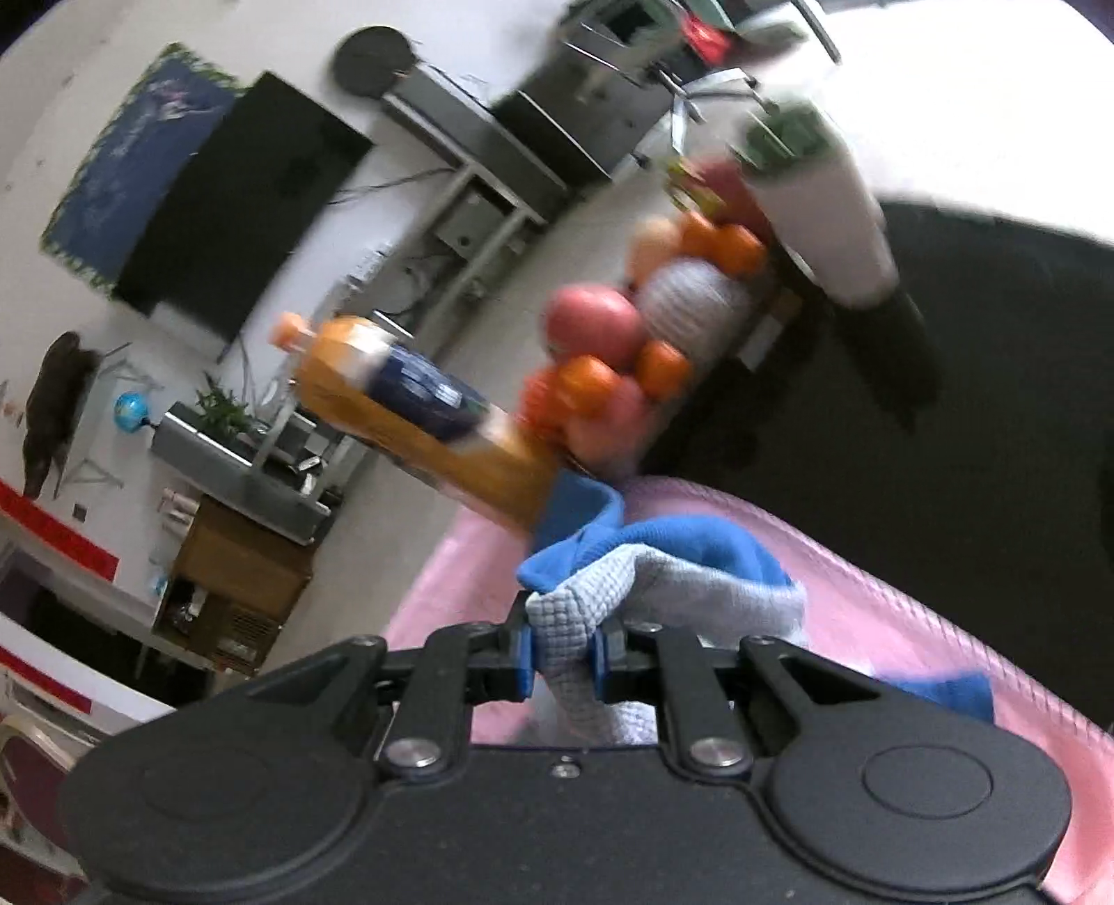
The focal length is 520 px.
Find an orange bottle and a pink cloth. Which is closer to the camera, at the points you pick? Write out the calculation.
Orange bottle: at (373, 388), depth ≈ 36.0 cm
Pink cloth: at (860, 620), depth ≈ 24.7 cm
Depths: 24.7 < 36.0
Answer: pink cloth
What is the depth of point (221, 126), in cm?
145.2
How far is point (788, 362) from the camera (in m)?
0.38
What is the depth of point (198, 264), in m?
1.68
